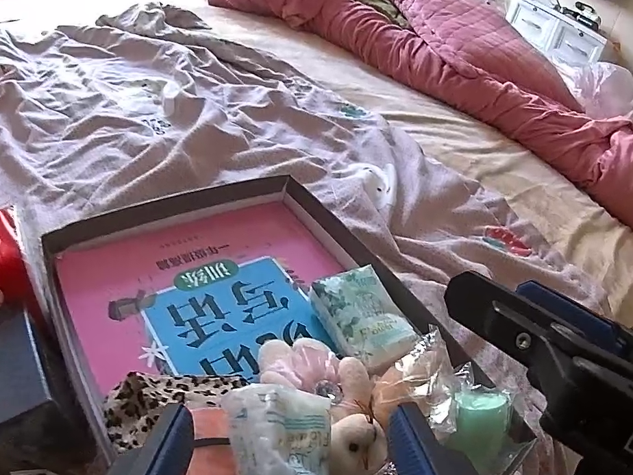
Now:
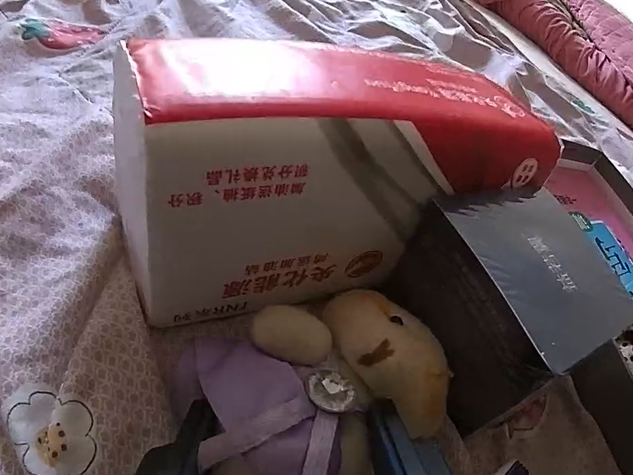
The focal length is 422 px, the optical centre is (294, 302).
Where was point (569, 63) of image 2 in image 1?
[381, 61]
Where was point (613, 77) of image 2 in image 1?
[427, 61]
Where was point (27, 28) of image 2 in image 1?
out of view
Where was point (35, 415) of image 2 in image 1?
out of view
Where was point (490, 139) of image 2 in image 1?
out of view
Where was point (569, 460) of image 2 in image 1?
out of view
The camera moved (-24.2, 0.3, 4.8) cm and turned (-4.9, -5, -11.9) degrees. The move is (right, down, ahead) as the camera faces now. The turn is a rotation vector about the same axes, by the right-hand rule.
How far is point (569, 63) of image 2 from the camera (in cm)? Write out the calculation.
Match in image 1: (381, 61)
Lens distortion: too large to triangulate
Depth by eye: about 65.6 cm
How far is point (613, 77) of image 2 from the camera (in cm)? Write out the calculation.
Match in image 1: (427, 61)
Lens distortion: too large to triangulate
Depth by eye: about 58.9 cm
